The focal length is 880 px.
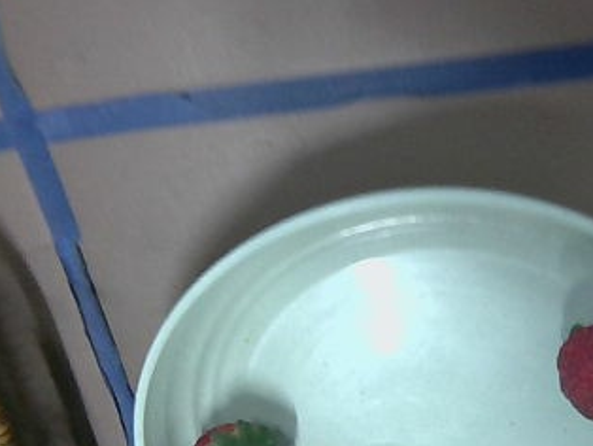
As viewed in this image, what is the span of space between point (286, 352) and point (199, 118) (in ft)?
0.259

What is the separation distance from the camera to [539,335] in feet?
0.865

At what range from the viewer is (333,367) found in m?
0.282

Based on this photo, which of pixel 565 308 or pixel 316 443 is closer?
pixel 565 308

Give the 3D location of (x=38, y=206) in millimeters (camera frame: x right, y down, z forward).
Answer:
(-78, -5, 280)

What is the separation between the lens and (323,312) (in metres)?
0.272

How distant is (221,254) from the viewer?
277 millimetres

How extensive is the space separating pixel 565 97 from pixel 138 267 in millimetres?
140

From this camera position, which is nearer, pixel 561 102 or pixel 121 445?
pixel 561 102

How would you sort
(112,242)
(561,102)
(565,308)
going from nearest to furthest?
(561,102) < (565,308) < (112,242)

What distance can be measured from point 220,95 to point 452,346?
4.07 inches

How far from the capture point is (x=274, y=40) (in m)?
0.241

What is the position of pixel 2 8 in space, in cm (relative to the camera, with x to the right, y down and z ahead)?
(-7.8, -5.7, 25.1)

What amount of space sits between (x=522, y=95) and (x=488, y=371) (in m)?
0.090

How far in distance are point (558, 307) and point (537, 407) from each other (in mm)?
40

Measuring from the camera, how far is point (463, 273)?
0.256 metres

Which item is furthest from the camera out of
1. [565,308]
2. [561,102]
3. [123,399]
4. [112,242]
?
[123,399]

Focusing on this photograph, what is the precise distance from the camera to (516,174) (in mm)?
246

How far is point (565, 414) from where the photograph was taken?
27.6cm

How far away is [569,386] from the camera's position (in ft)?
0.829

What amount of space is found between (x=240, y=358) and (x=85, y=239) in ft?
0.198

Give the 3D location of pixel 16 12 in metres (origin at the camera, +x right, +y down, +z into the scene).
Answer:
(-0.075, -0.057, 0.251)

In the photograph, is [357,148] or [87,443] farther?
[87,443]
